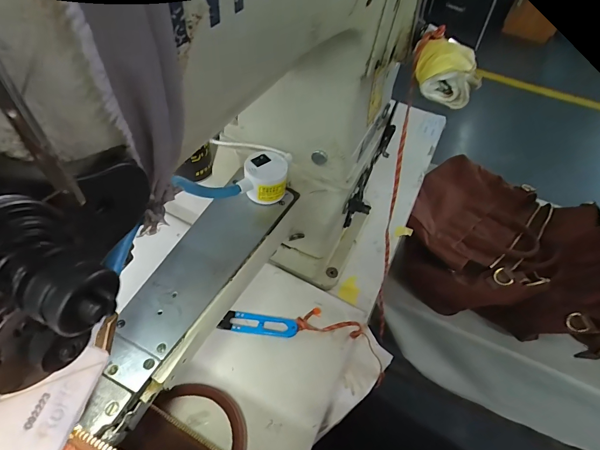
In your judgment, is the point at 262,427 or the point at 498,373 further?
the point at 498,373

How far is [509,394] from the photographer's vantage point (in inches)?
28.01

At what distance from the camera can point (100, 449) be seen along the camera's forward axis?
0.174 meters

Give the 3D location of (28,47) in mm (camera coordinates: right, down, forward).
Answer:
(-49, -32, 60)

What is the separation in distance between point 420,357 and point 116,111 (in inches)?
31.09

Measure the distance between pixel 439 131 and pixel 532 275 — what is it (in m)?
0.320

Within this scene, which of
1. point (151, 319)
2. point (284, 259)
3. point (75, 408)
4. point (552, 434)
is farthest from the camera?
point (552, 434)

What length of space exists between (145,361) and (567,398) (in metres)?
0.779

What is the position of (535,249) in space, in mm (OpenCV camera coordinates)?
(445, 46, 629)

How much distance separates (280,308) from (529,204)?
591mm

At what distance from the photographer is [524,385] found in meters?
0.658

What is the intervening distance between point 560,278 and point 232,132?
2.118 feet

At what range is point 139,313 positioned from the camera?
22.5cm

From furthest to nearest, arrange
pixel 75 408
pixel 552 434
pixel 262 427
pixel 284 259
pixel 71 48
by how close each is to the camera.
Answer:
pixel 552 434 → pixel 284 259 → pixel 262 427 → pixel 75 408 → pixel 71 48

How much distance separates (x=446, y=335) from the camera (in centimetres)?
65.5

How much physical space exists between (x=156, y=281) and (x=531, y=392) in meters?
0.773

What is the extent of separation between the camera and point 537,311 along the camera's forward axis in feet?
1.794

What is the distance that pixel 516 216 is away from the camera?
67.9 centimetres

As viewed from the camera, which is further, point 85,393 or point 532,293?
point 532,293

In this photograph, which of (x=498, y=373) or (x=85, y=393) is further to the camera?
(x=498, y=373)

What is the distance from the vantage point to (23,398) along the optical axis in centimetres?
8.8

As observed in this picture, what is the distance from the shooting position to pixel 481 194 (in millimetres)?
732

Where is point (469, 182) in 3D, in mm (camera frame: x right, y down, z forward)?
(374, -94, 735)
